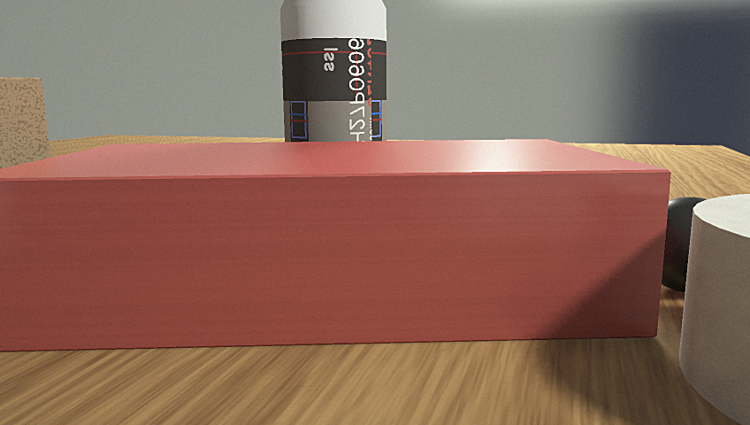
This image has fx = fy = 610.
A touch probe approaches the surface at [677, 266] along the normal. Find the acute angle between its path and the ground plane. 14 deg.
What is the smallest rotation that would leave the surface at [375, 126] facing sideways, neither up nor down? 0 deg.
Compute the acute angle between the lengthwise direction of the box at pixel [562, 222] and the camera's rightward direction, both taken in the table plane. 2 deg.
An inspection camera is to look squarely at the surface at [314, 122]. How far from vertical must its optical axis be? 90 deg.
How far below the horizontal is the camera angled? 11 deg.
